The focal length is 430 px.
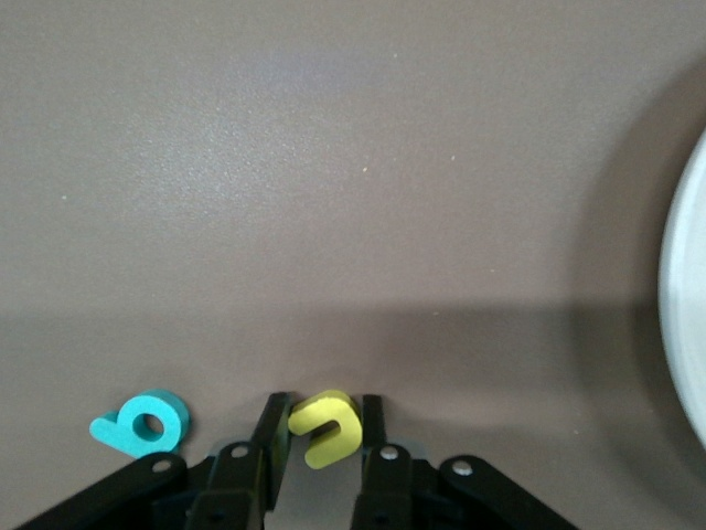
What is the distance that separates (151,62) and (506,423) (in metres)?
0.187

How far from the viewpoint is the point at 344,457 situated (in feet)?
0.524

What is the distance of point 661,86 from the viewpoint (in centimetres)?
14.7

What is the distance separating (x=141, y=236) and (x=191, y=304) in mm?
31

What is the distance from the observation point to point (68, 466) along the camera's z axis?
0.165 meters

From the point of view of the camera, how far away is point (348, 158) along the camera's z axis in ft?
0.506

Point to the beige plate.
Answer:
[691,319]

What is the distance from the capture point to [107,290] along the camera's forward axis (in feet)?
0.529

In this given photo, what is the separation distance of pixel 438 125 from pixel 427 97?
1.1 cm

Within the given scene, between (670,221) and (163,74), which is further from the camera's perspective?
(163,74)

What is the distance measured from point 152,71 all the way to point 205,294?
3.34 inches

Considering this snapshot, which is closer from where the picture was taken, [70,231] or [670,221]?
[670,221]

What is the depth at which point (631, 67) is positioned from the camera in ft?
0.483

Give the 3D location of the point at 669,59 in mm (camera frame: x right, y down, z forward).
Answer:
(108, -72, 146)

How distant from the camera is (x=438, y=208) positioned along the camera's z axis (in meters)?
0.153

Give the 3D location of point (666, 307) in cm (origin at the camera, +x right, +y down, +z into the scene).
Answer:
(9.2, 1.2, 12.5)

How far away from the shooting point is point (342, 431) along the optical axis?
148 millimetres
